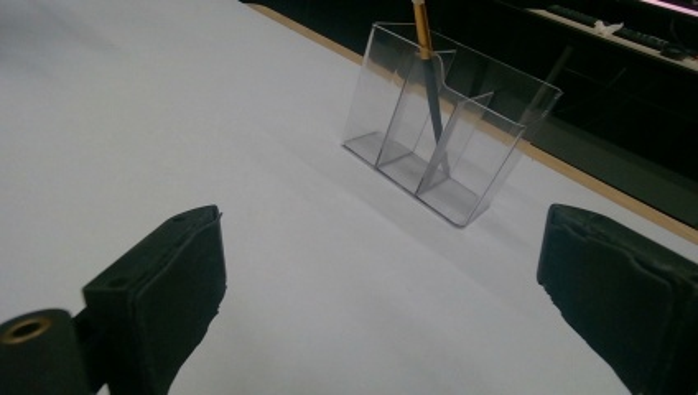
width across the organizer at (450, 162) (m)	0.128
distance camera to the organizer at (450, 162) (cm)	24.5
